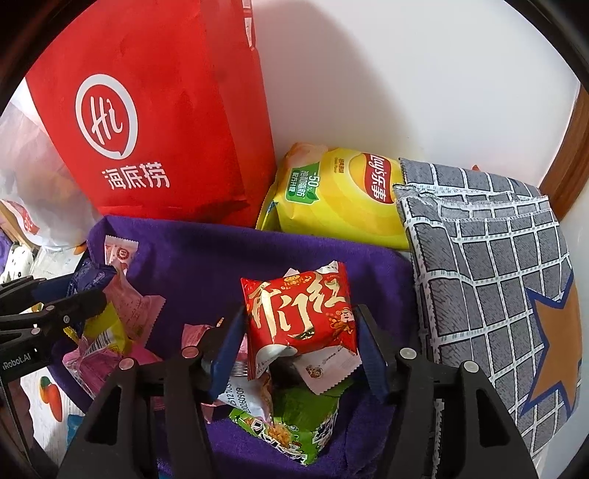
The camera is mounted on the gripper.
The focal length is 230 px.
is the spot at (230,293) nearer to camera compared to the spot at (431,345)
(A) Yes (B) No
(B) No

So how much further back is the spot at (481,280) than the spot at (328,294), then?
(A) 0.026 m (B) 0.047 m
(B) 0.047 m

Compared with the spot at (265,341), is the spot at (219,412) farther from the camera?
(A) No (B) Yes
(B) Yes

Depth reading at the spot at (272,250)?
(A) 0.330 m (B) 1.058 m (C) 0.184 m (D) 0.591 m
(C) 0.184 m

